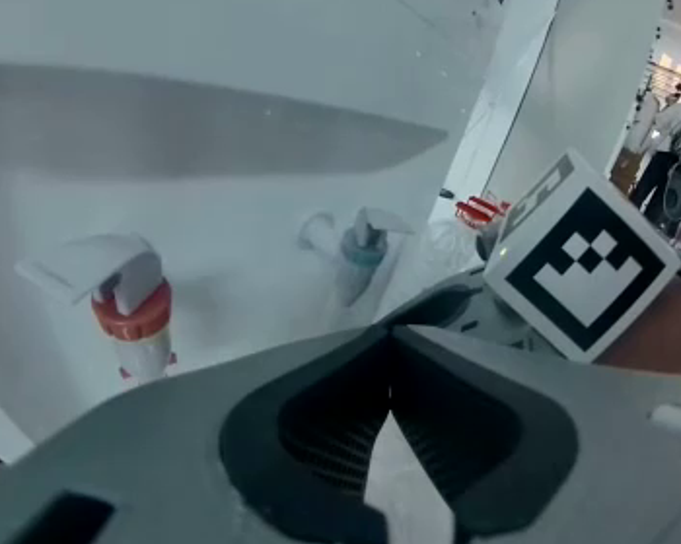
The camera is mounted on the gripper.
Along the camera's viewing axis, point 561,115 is 0.834 m out.
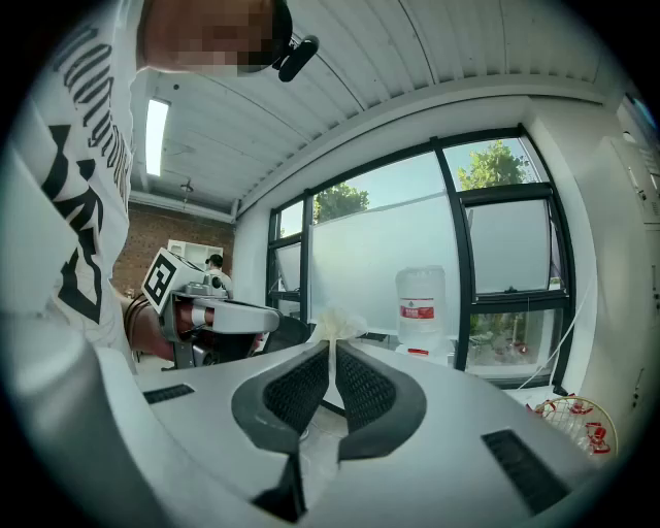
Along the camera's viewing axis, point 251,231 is 2.524 m out.
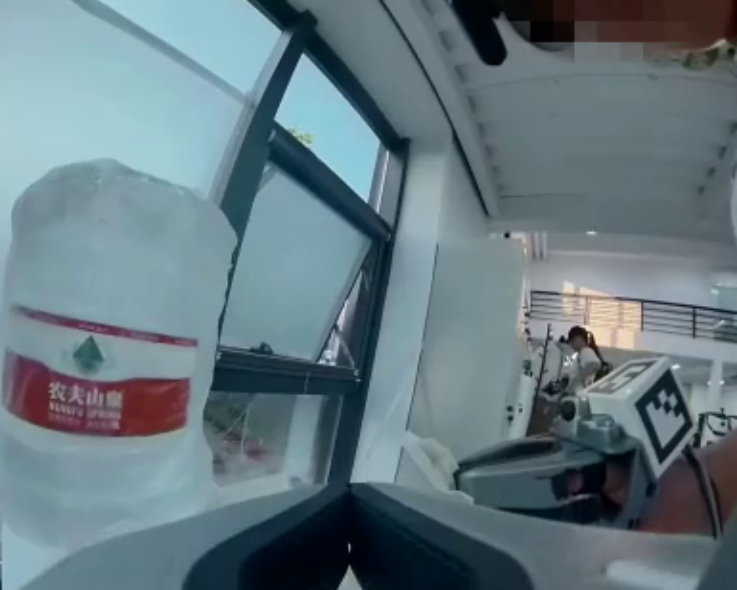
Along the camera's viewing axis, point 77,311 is 0.175 m out.
